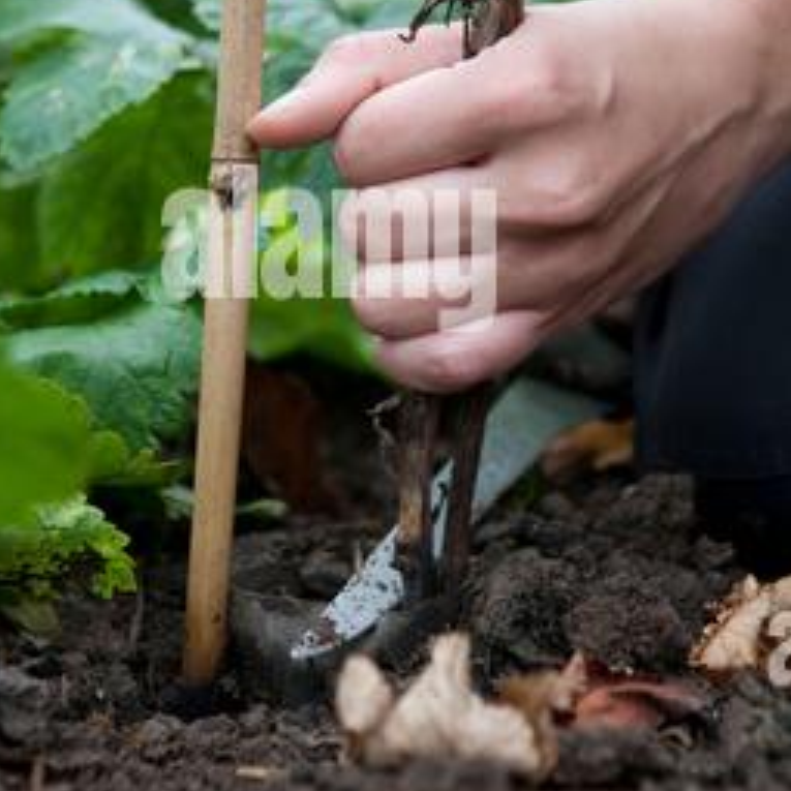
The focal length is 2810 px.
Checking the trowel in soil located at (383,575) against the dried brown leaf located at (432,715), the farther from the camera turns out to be the trowel in soil.
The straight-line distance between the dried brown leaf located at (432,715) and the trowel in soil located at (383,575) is 162 millimetres.
